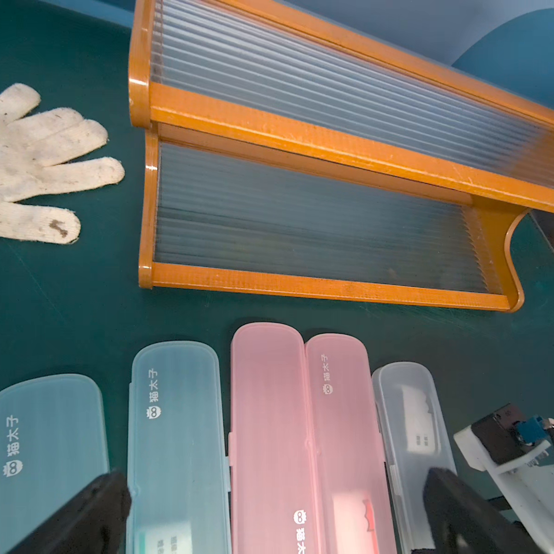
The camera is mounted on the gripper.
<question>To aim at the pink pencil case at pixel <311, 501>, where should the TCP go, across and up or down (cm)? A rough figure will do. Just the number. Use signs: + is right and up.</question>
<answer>(+3, -18)</answer>
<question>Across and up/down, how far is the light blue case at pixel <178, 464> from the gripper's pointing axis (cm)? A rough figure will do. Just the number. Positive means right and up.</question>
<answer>(-8, -13)</answer>
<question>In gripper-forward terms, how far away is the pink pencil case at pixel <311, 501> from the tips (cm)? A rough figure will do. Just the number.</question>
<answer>10</answer>
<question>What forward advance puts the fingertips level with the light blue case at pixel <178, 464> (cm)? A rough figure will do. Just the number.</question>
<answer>10</answer>
